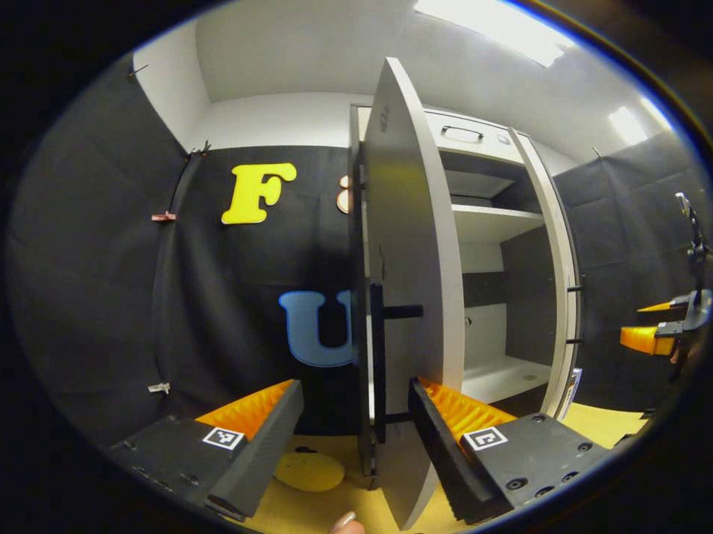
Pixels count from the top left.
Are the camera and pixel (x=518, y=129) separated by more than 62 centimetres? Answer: yep
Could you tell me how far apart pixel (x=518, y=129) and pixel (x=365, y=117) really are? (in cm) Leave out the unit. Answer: 203.7
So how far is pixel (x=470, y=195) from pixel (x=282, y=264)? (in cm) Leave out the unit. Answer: 72.4
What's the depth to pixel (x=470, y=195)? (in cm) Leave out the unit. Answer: 71.0
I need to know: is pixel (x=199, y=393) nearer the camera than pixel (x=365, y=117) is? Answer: nope
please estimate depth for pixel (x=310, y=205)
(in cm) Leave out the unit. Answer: 90.9
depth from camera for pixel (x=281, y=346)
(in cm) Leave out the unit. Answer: 79.0
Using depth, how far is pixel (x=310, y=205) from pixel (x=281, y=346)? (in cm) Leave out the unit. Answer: 62.5
